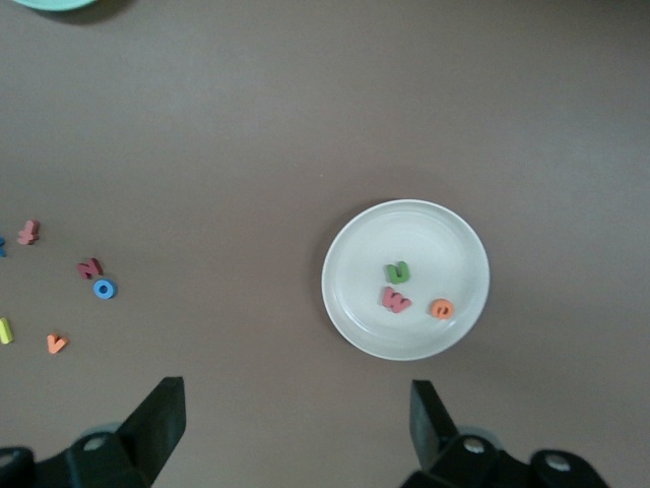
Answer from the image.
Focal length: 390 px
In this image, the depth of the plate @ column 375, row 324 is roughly 0.50 m.
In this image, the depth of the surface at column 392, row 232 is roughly 0.47 m.
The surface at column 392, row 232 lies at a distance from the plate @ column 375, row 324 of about 0.12 m.
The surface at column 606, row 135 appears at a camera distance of 0.45 m.
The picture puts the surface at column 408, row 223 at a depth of 0.47 m.
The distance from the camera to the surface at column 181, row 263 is 0.49 m.
